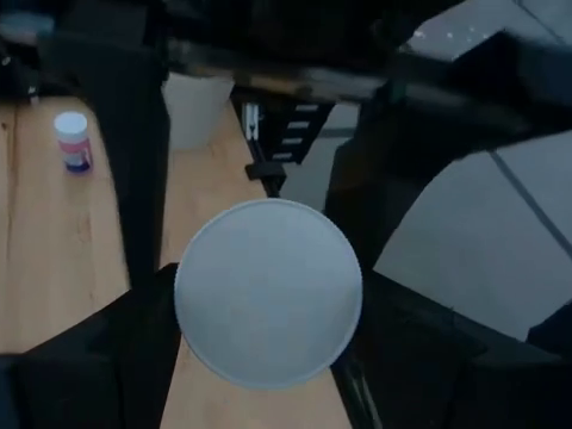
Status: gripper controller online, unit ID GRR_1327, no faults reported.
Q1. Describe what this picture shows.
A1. A dark gripper is around a round, pale object, with a light wooden surface holding a small pink and purple bottle behind it and a grey floor to the right.

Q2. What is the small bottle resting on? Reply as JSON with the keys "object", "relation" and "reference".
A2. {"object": "small bottle", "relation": "on", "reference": "light wooden surface"}

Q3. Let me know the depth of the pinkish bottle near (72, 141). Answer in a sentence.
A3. The estimated depth of the pinkish bottle near (72, 141) from the camera is 47.0 cm.

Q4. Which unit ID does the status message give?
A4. The unit ID is GRR_1327.

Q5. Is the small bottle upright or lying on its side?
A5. Upright

